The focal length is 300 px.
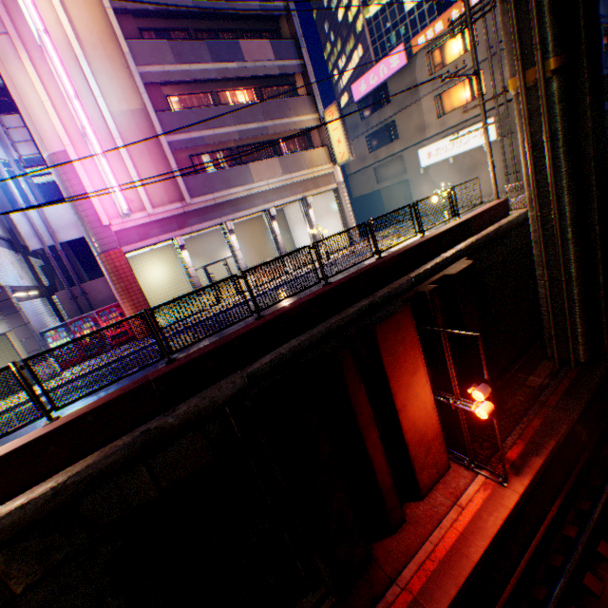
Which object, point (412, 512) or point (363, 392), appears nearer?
point (363, 392)

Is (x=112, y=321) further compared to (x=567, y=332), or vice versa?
(x=112, y=321)

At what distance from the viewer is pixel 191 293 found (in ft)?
23.2

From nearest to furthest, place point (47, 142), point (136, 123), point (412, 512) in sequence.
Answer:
point (412, 512)
point (47, 142)
point (136, 123)

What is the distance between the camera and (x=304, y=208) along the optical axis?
20.3 metres

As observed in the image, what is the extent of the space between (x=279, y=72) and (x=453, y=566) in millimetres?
23686

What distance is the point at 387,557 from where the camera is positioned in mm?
8227

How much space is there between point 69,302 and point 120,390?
1542 centimetres

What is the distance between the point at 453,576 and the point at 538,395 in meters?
7.57

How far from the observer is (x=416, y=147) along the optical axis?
26.1 m

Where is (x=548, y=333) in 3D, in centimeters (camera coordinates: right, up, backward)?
(1017, -124, -1264)

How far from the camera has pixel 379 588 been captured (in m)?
7.63

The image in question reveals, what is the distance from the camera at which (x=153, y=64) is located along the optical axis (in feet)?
48.5

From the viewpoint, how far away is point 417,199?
91.9ft

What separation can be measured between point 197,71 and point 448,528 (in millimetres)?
21966

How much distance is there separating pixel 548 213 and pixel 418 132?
1798cm

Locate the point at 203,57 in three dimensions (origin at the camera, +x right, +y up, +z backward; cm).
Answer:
(-528, 1298, -1600)

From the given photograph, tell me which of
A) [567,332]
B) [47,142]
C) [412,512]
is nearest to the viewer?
[412,512]

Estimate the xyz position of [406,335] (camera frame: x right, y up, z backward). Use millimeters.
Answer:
(2887, -900, -8594)

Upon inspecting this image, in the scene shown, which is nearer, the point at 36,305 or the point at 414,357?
the point at 414,357

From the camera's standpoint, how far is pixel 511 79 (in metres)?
10.4

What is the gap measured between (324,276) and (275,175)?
1224 cm

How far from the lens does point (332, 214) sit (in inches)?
892
